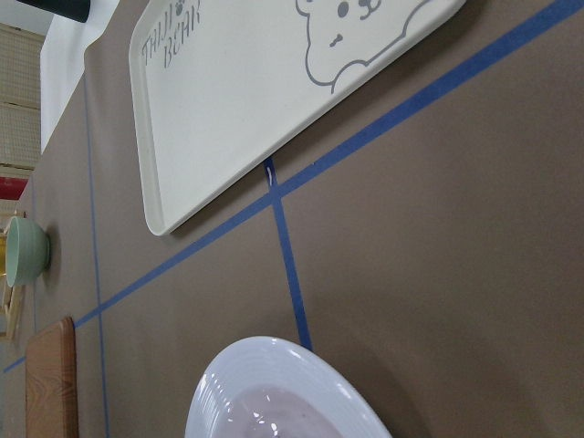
How much further from the camera does the surface at 375,157 appear to be than the surface at 549,224? [millimetres]
69
What distance separates the surface at 481,343 from the camera? [millimetres]
194
What is the depth value of the surface at 335,380? [millimetres]
213
